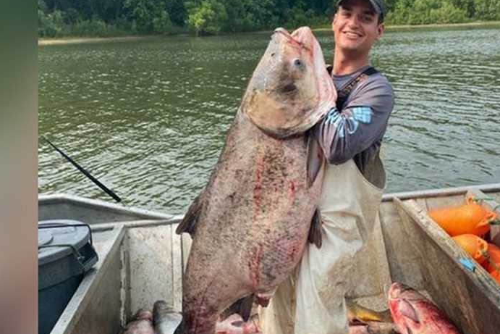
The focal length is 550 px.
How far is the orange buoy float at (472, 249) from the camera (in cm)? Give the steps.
Edge pixels: (455, 235), (483, 264)
Real size ≈ 31.2 cm
Size in pixels = sqrt((483 - 455)^2 + (264 - 235)^2) = 40 px
Depth = focal length * real size / size in pixels = 550 * 31.2 / 40 = 429.0 cm
